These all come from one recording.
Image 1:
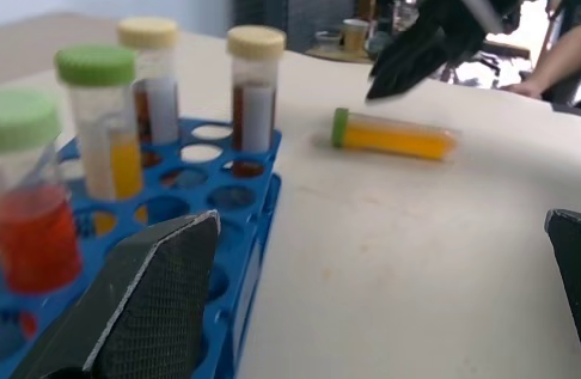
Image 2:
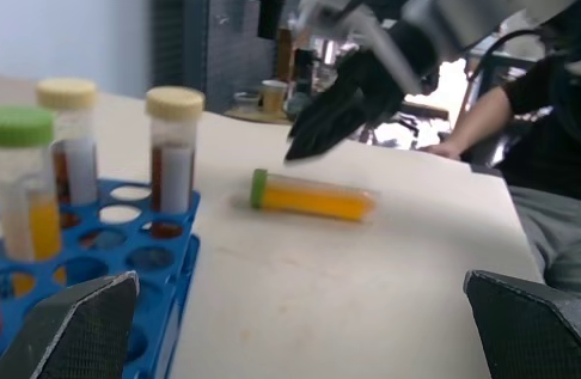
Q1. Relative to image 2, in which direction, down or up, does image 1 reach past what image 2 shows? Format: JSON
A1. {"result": "down"}

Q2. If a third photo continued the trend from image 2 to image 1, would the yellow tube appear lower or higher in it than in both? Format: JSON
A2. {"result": "higher"}

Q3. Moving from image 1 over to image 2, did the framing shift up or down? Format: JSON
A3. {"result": "up"}

